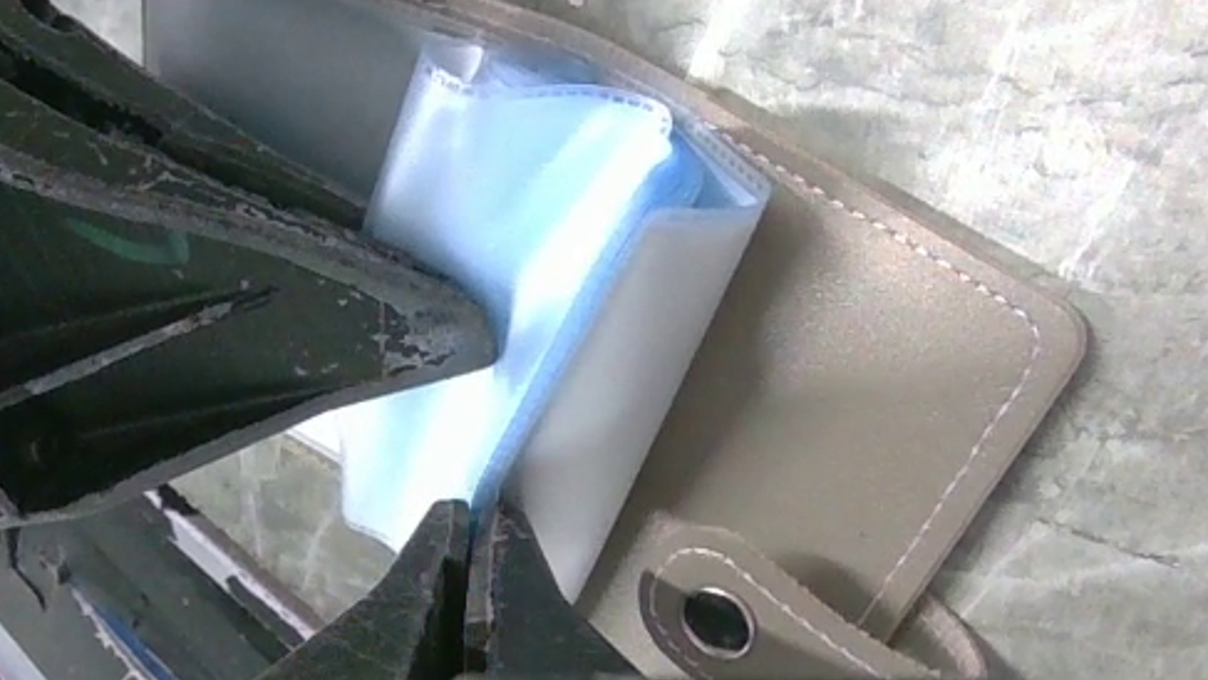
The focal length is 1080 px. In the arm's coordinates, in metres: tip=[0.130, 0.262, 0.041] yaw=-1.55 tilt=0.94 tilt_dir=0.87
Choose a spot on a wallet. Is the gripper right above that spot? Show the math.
Wallet: at (750, 490)
Spot straight below the gripper: (638, 471)
Error right in the picture ≈ 0.021 m
Error up in the picture ≈ 0.003 m
Picture right, in the arm's axes = (cos(yaw), sin(yaw)) = (cos(-1.55), sin(-1.55)) = (0.021, -1.000)
Picture up, in the arm's axes = (-sin(yaw), cos(yaw)) = (1.000, 0.021)
Move = error right × picture right + error up × picture up = 0.021 × (0.021, -1.000) + 0.003 × (1.000, 0.021) = (0.003, -0.021) m
Target = tip + move = (0.130, 0.262) + (0.003, -0.021) = (0.133, 0.241) m
Distance to move = √(0.003² + (-0.021)²) = 0.021 m
Lined up (within 0.02 m)? 0.021 ≥ 0.02, so no
